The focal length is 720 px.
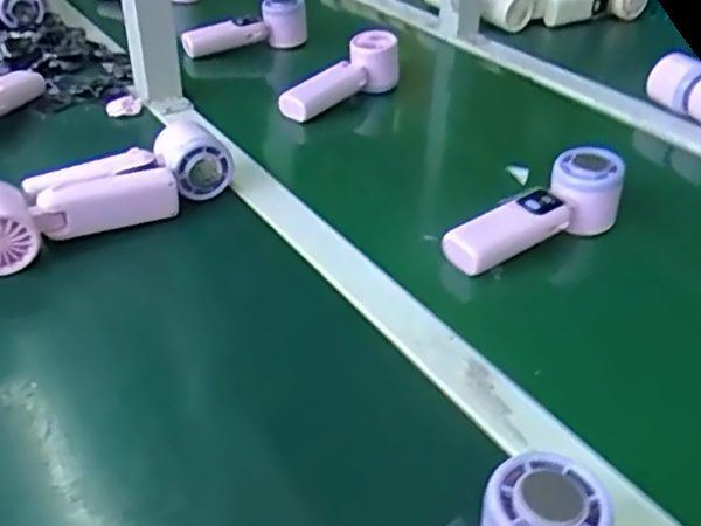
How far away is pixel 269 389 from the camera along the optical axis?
61.9cm

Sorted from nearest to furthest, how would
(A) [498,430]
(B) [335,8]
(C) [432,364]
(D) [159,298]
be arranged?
(A) [498,430]
(C) [432,364]
(D) [159,298]
(B) [335,8]

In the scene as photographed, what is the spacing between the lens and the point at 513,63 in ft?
3.035

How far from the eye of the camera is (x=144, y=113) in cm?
79.3

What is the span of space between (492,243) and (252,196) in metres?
0.222

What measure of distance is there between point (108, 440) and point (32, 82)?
43.6cm

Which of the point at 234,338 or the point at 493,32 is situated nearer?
the point at 234,338

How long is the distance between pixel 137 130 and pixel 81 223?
0.825ft

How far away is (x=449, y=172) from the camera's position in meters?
1.181

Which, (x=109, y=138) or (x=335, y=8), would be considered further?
(x=335, y=8)

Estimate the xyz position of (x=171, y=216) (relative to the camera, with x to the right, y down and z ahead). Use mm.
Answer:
(-153, -39, 615)

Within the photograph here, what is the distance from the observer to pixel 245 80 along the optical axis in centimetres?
100.5

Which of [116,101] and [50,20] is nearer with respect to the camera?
[116,101]

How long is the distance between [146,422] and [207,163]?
0.734 ft

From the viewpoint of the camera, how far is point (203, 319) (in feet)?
1.948

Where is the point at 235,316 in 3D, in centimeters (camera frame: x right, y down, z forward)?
(-9.5, 4.4, 59.9)

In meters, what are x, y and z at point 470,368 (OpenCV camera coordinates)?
(0.079, 0.070, 0.476)

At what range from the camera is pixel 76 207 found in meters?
0.563

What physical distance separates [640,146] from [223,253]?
515 mm

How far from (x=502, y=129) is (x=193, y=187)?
2.112 feet

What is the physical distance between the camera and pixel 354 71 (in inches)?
32.37

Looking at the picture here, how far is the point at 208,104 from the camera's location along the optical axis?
1.034 metres

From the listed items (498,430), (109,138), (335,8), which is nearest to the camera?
(498,430)
